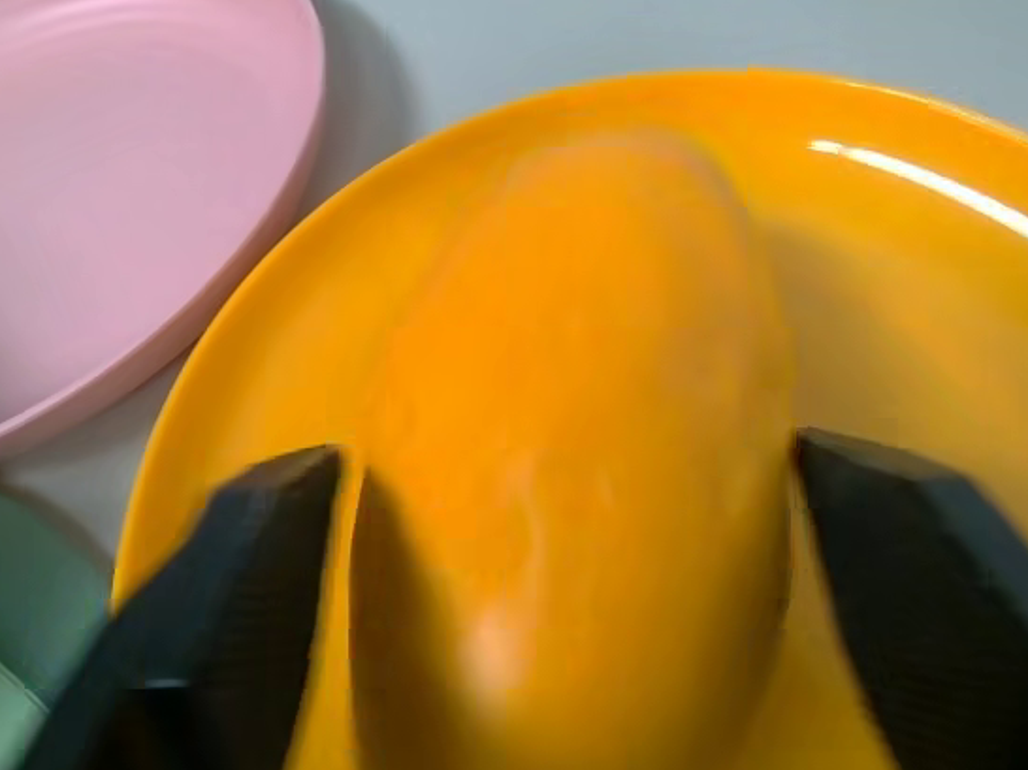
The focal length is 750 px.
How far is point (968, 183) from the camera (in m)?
0.149
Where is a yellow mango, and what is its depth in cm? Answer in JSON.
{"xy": [571, 539], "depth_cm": 7.8}
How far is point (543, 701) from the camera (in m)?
0.073
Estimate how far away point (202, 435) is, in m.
0.143
